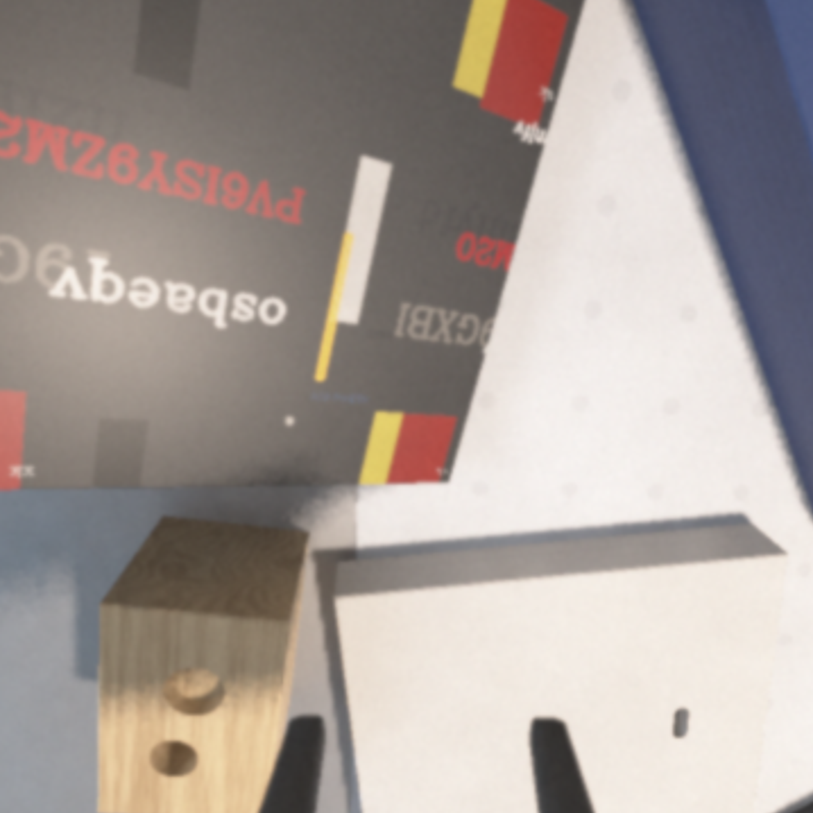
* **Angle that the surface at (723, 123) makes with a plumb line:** 0 degrees
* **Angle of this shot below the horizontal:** 72 degrees
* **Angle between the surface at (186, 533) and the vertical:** 0 degrees
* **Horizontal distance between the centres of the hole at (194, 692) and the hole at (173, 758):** 2.1 centimeters
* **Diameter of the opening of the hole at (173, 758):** 1.2 centimeters
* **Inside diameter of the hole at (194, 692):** 1.4 centimeters
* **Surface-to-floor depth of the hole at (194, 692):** 0.5 centimeters
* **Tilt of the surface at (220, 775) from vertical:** 90 degrees
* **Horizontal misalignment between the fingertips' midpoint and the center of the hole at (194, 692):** 5.6 centimeters
